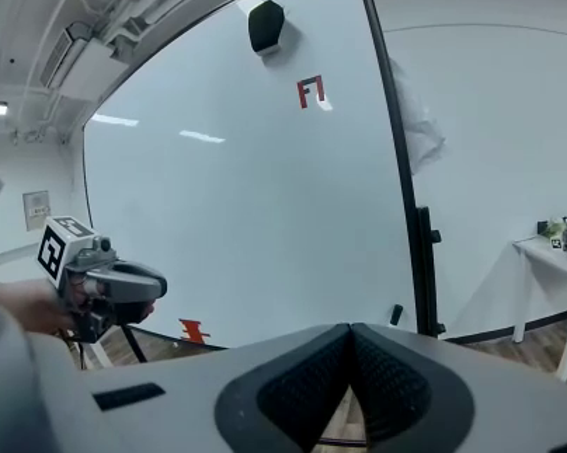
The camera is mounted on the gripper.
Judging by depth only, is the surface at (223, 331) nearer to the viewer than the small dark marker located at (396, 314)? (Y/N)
N
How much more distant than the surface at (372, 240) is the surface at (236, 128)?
7.8 cm
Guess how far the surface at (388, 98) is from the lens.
29.9 cm
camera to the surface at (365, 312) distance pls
38.6 cm
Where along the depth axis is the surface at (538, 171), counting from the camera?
64.8 cm
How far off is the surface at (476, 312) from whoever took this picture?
94.4 cm
